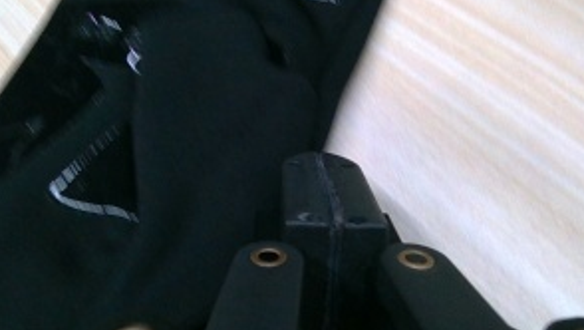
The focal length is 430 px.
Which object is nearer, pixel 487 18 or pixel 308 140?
pixel 308 140

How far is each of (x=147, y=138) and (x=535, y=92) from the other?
0.117 meters

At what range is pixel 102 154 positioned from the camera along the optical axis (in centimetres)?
10.9

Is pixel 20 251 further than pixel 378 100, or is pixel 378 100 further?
pixel 378 100

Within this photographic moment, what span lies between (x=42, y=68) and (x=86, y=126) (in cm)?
2.8

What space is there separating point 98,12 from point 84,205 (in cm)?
6.6

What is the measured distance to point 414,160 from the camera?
0.129 m

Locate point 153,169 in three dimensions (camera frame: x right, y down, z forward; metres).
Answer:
(-0.034, 0.001, 0.105)

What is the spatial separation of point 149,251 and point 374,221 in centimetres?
5.2

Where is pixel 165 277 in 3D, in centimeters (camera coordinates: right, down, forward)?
(-2.8, 2.5, 9.5)

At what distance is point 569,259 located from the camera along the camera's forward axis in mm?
121

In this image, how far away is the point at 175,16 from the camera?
0.132 metres

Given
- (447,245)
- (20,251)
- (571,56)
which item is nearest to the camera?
(20,251)

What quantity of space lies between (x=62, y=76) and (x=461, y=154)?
0.391 ft

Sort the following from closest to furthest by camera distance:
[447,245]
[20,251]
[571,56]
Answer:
[20,251] < [447,245] < [571,56]

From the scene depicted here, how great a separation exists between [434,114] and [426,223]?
0.113 ft

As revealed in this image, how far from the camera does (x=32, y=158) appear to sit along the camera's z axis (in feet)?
0.356

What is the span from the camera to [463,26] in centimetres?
14.5

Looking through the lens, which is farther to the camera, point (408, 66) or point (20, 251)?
point (408, 66)

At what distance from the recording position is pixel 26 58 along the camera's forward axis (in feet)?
0.428

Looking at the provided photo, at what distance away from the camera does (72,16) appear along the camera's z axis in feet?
0.435

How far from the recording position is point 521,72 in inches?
5.49

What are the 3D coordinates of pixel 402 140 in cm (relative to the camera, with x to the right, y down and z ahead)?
(3.3, -0.8, 13.1)
